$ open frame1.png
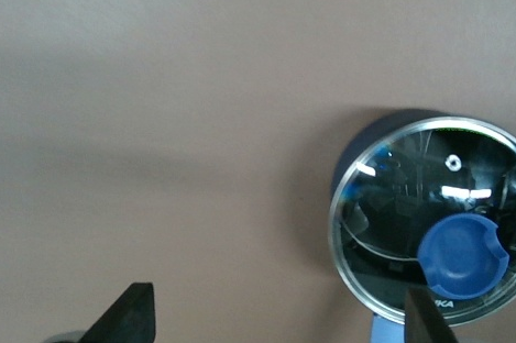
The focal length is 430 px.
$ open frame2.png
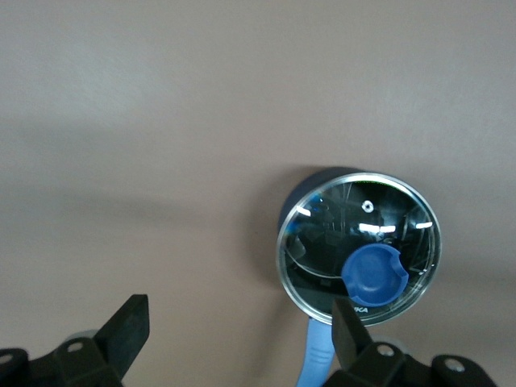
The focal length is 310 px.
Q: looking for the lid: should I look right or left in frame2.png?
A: Right
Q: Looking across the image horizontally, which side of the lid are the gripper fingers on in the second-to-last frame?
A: Left
